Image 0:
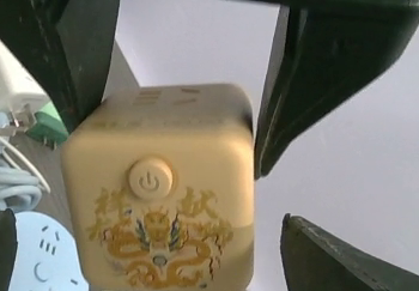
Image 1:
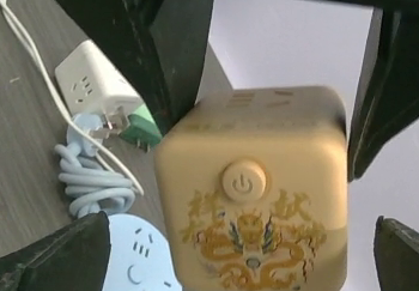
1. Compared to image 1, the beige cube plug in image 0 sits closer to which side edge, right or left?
left
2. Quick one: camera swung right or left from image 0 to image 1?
left
